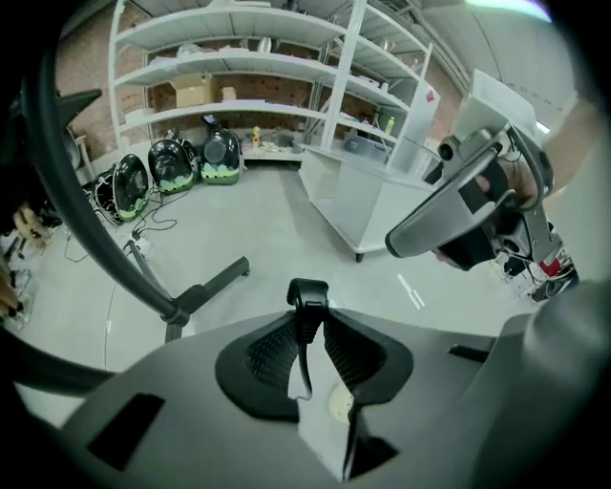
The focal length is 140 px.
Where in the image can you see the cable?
[307,295]

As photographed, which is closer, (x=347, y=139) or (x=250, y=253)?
(x=250, y=253)

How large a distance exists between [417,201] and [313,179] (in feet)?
2.268

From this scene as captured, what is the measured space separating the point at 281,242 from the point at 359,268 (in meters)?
0.418

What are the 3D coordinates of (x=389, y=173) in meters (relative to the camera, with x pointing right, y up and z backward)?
(0.288, 0.247, -0.456)

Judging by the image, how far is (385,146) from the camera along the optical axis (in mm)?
1510

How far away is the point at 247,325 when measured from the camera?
0.078m

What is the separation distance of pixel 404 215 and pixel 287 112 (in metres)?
1.229

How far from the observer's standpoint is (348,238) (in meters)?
0.711

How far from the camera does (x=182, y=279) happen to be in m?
0.478

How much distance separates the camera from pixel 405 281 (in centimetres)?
69.2

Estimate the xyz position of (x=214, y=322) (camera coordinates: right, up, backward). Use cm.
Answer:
(-32.4, -27.7, -41.0)

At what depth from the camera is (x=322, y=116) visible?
109.0 cm

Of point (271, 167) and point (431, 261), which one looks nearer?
point (431, 261)

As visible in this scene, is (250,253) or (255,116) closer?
(250,253)

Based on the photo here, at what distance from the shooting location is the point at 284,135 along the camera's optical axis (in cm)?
158.3

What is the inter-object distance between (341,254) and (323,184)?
0.502 meters

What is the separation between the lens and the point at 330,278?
633 mm
